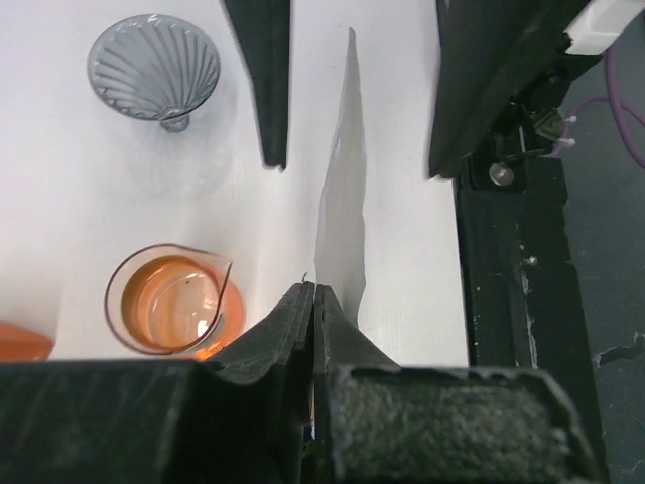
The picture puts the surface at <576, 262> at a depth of 44.9 centimetres.
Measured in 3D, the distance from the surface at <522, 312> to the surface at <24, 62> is 59.2 centimetres.
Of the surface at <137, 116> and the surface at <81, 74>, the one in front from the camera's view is the surface at <137, 116>.
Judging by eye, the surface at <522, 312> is 42.1 centimetres from the camera.
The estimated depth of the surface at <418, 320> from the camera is 40.3 centimetres.
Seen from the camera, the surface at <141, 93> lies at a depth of 38.4 centimetres.
